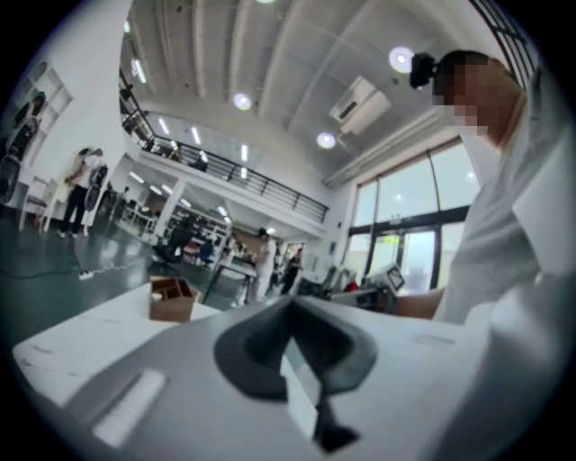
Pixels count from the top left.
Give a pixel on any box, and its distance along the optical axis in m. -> (x=172, y=300), 0.4m
